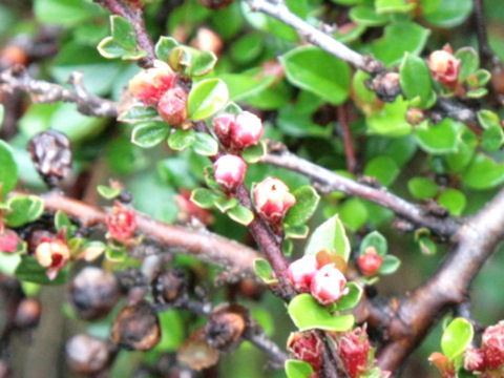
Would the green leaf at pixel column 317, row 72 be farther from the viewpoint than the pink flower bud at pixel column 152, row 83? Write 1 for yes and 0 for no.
1
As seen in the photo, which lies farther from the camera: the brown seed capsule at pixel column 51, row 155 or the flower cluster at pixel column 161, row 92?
the brown seed capsule
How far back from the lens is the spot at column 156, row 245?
156 mm
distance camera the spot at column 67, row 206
156 mm
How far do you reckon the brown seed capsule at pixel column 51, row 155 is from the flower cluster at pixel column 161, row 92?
30 mm
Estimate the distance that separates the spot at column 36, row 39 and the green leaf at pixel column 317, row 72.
70 mm
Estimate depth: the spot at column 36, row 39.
215 mm
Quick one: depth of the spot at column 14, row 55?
208 mm
